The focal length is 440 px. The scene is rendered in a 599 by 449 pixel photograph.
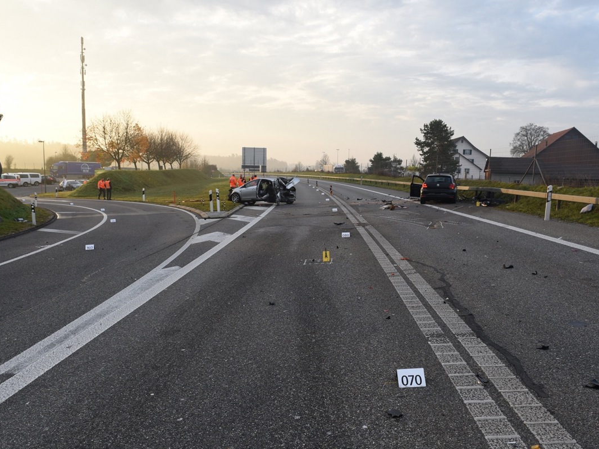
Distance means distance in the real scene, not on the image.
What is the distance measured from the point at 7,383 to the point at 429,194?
19.1 meters

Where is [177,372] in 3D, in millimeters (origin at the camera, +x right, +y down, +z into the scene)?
(-1017, 1241, 3709)

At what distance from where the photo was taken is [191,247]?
409 inches

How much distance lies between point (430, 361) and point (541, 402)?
90 cm

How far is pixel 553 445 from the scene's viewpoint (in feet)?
8.51

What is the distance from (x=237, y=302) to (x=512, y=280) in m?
4.01

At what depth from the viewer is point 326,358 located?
12.8 ft

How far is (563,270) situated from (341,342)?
4.73m

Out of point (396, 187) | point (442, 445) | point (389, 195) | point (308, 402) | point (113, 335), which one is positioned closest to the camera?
point (442, 445)

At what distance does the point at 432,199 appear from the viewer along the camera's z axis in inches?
815

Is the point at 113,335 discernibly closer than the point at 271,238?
Yes

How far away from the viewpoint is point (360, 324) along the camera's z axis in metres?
4.74

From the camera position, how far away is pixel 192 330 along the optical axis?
471cm

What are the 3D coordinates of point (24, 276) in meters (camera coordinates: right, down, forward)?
(-4.81, 0.91, 7.81)

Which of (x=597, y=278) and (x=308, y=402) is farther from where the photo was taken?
(x=597, y=278)

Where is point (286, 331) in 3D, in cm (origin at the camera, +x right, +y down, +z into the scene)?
(-14, 112, 459)

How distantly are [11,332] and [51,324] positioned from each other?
382 mm

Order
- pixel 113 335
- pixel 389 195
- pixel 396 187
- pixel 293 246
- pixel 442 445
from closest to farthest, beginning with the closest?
pixel 442 445 → pixel 113 335 → pixel 293 246 → pixel 389 195 → pixel 396 187

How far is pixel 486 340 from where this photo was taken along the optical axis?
4197mm

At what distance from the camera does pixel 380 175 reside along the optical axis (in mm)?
60998

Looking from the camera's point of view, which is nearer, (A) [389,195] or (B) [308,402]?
(B) [308,402]

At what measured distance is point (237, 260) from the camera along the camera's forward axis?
857 centimetres

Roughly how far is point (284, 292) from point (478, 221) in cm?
966
